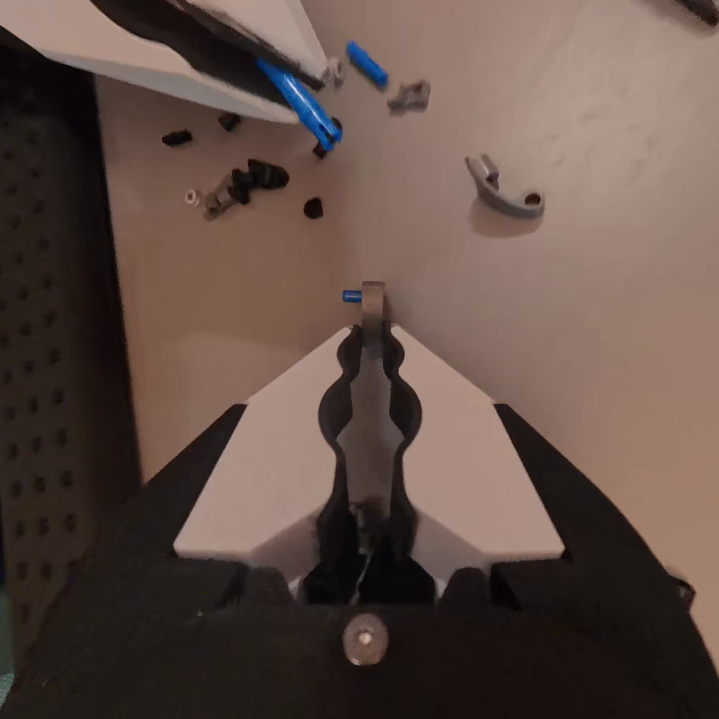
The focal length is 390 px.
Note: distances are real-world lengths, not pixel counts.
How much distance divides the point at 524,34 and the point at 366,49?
0.209 feet

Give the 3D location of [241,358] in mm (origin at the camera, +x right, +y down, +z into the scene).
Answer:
(-55, 0, 187)

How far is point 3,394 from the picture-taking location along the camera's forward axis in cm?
23.4

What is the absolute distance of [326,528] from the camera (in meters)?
0.070

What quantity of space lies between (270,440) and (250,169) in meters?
0.149

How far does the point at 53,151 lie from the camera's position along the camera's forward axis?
228mm

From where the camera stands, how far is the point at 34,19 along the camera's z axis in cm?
9.1

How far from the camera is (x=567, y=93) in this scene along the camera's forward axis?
13.4cm

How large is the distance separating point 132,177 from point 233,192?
84mm

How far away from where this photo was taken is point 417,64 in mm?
158

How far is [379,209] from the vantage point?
0.162m

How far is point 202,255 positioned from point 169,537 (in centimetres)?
16.6

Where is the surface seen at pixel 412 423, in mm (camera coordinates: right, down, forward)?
(14, 17, 102)

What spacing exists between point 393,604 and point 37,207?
27.5cm

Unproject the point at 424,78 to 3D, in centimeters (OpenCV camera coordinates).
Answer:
(2.6, -11.0, 15.7)

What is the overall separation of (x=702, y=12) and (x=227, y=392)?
217 millimetres

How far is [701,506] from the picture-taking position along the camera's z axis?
111 millimetres

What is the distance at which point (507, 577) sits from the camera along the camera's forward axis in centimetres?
5.9
